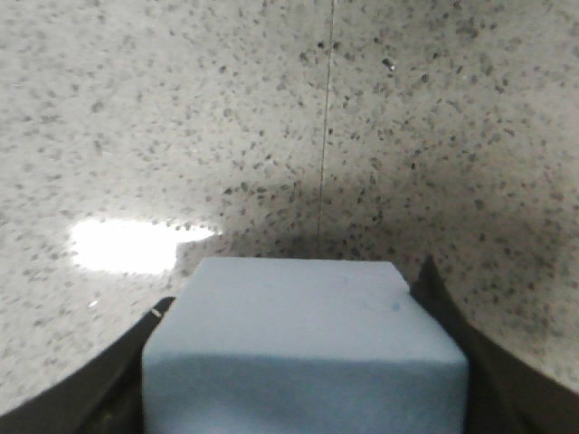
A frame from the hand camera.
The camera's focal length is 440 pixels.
1. What's the camera's distance to point (373, 189)?
About 14.9 cm from the camera.
2. What's the camera's distance to point (240, 287)?
About 11.4 cm from the camera.
3. What's the camera's distance to point (354, 384)?
About 8.8 cm from the camera.
4. What's the camera's distance to point (149, 331)?
About 9.4 cm from the camera.
5. What's the camera's distance to point (145, 136)?
About 14.9 cm from the camera.
